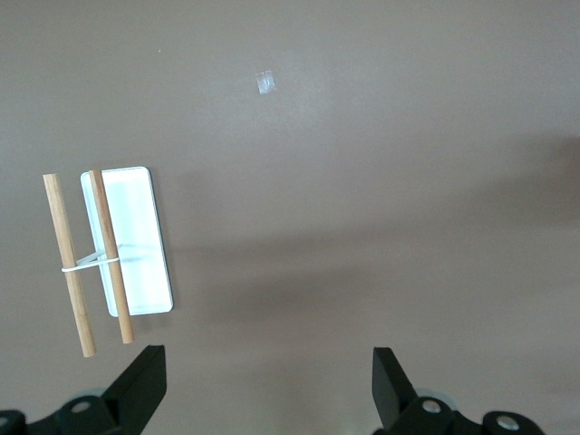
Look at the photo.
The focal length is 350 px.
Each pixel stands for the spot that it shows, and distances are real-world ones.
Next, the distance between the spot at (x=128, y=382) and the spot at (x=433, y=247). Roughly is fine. Around 538 millimeters, point to point.
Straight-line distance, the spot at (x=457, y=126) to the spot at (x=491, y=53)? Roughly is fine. About 115 millimeters, straight-line.
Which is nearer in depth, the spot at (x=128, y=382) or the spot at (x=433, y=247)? the spot at (x=128, y=382)
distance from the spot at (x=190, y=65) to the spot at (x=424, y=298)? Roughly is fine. Straight line: 526 millimeters.
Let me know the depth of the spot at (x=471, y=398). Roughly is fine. About 621 millimeters from the camera.
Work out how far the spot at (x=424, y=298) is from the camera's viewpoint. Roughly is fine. It's roughly 588 millimeters from the lens.
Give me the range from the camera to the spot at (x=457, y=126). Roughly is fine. Approximately 539 millimeters.
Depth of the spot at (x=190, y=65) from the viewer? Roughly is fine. 524 millimeters.
